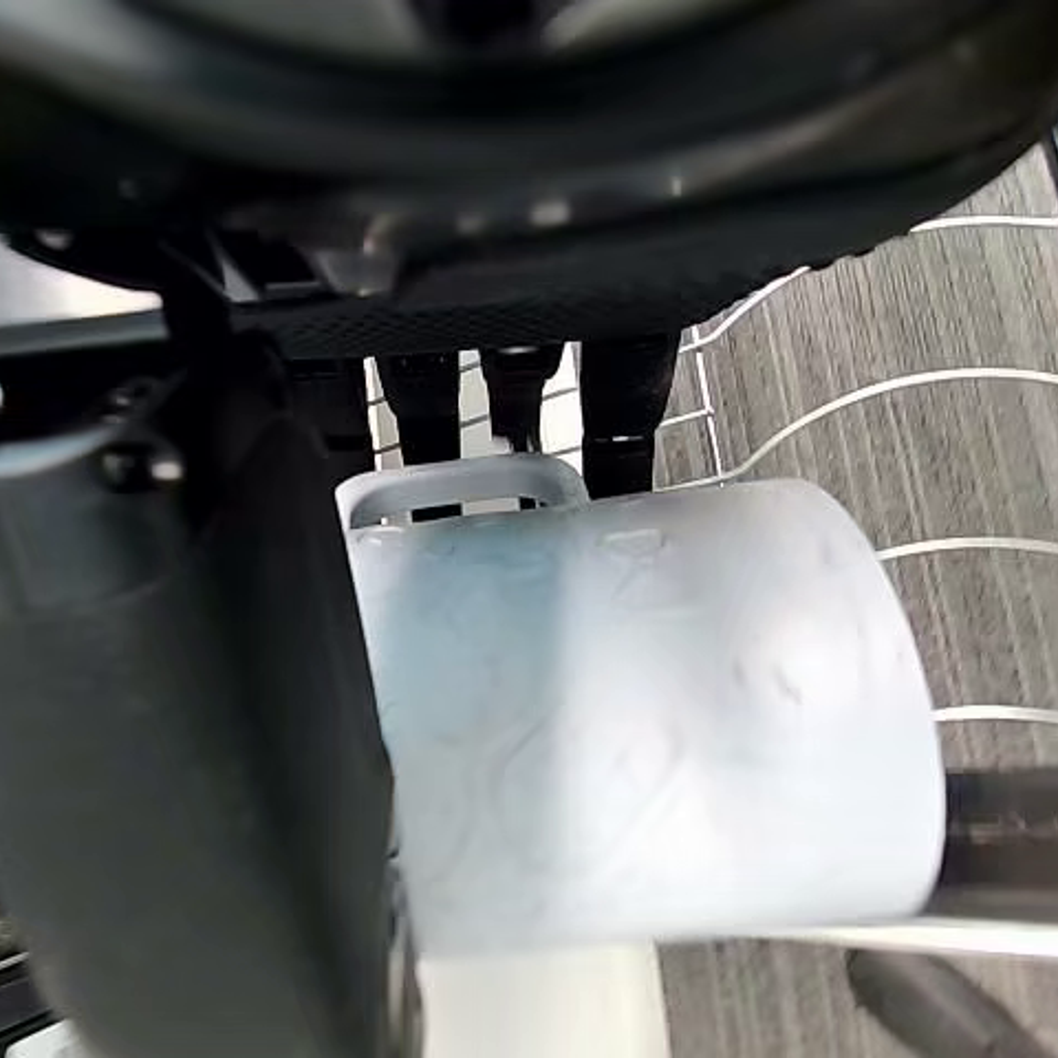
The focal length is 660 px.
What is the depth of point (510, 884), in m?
0.076
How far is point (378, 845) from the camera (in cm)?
6.8
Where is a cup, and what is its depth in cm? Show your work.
Pixel: (655, 704)
Endpoints: (631, 497), (660, 939)
Apparent span = √((660 - 631)² + (939 - 497)²) = 443 px
Actual span ≈ 5.6 cm
Depth = focal length × actual span / apparent span = 660 × 5.6 / 443 = 8.3 cm
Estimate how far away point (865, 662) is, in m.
0.080
